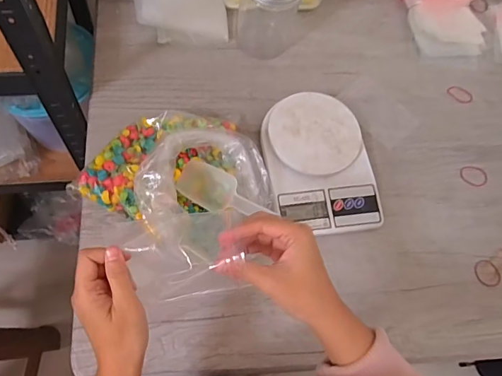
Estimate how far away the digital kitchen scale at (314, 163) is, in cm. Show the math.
Endpoints: (300, 92), (339, 233)
Real size ≈ 21.2 cm
Size in pixels = √((339 − 300)² + (233 − 92)²) = 146 px
Focal length ≈ 410 px
Distance = focal length × real size ÷ size in pixels = 410 × 21.2 ÷ 146 = 59.5 cm
